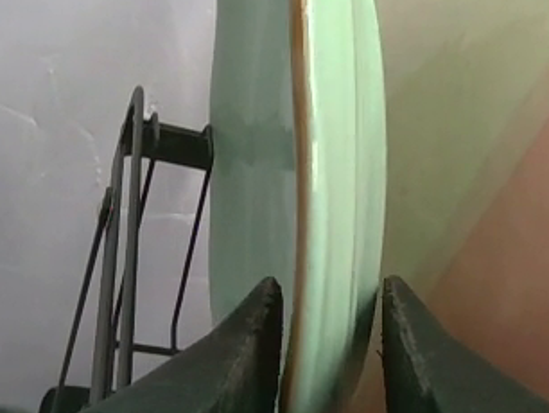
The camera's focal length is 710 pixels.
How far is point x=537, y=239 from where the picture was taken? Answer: 13.9 centimeters.
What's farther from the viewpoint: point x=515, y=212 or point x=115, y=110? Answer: Point x=115, y=110.
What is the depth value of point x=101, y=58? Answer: 34.5 centimeters.
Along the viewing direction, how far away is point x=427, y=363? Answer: 9.4 centimeters.
